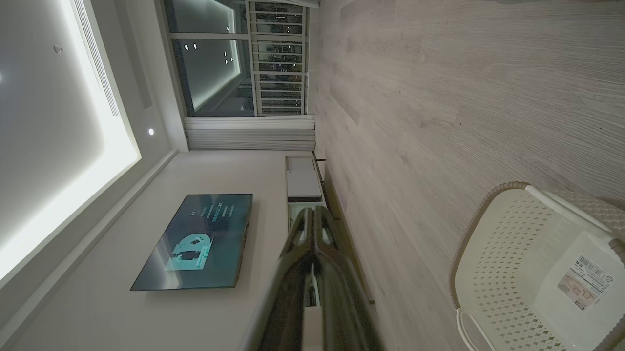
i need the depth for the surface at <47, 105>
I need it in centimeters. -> 228.0 centimeters
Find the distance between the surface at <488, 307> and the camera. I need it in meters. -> 0.478 meters
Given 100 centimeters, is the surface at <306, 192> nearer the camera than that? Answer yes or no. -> no
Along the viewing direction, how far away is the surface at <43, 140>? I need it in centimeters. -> 218.9 centimeters
